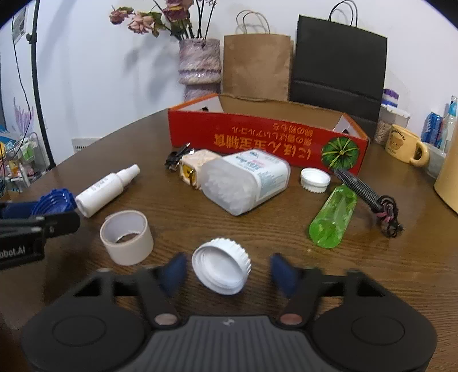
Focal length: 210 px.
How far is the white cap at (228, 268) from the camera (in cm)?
14.7
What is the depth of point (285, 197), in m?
0.25
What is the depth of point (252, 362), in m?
0.04
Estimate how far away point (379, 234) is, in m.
0.20
